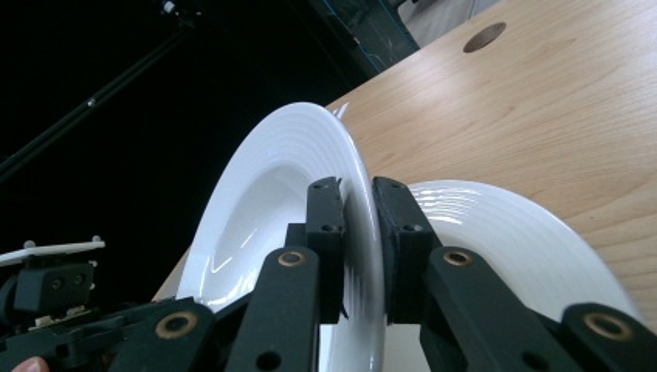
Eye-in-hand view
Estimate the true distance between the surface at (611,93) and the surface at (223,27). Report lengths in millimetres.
~1416 millimetres

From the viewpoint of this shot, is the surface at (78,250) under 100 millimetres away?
No

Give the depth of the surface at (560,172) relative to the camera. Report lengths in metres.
Its depth is about 0.198 metres.

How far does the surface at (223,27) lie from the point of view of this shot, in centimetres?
Roughly 135.4 centimetres from the viewpoint.

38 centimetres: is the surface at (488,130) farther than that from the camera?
No

